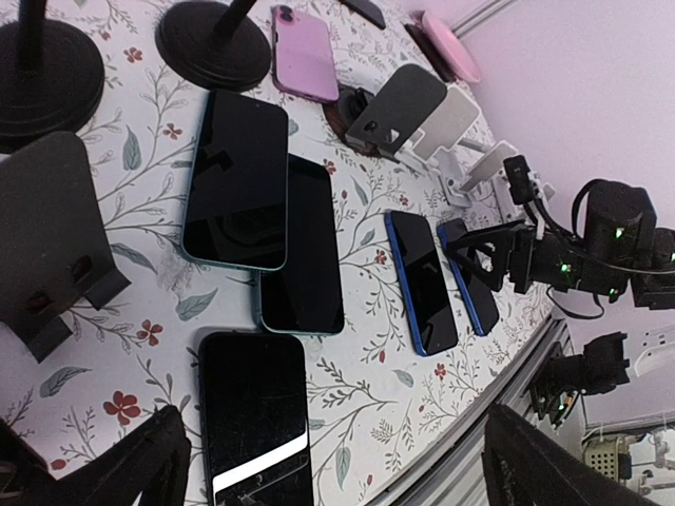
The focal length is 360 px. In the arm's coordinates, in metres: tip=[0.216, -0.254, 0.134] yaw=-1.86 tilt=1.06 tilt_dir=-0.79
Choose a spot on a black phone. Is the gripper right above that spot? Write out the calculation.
Black phone: pixel (253, 411)
Where the gripper would land: (190, 408)
Offset right in the image ≈ 0.036 m
Offset up in the image ≈ 0.001 m
Image right, in the arm's axes = (cos(yaw), sin(yaw)) = (cos(-1.86), sin(-1.86)) = (-0.285, -0.958)
Image up, in the arm's axes = (-sin(yaw), cos(yaw)) = (0.958, -0.285)
Move = offset right · image right + offset up · image up = 0.036 · (-0.285, -0.958) + 0.001 · (0.958, -0.285) = (-0.009, -0.035) m
Goal = tip + move = (0.216, -0.254) + (-0.009, -0.035) = (0.207, -0.289) m
Distance to move = √((-0.009)² + (-0.035)²) = 0.036 m
Lined up (within 0.02 m)? 0.036 ≥ 0.02, so no
